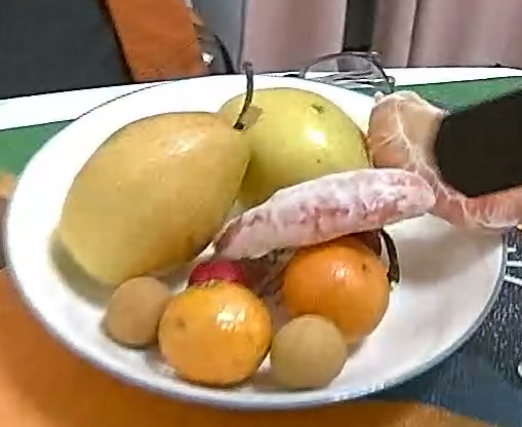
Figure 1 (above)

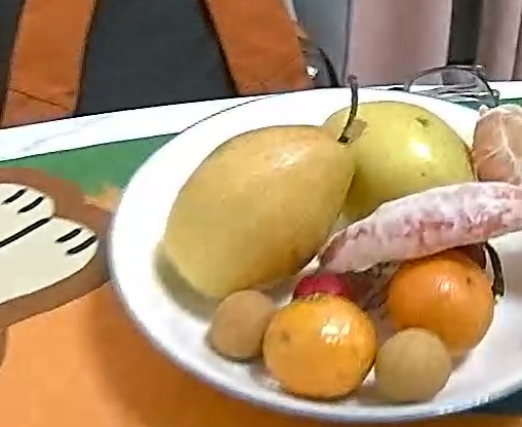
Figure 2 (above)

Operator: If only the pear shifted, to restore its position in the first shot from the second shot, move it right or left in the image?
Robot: left
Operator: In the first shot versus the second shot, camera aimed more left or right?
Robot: right
